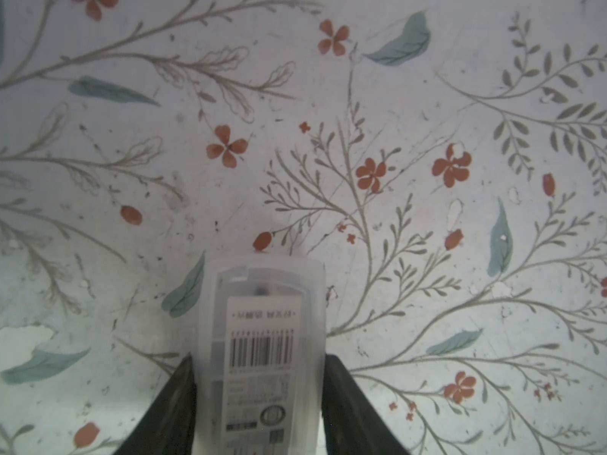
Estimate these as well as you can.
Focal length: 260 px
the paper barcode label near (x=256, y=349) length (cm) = 2
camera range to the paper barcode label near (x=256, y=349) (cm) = 8
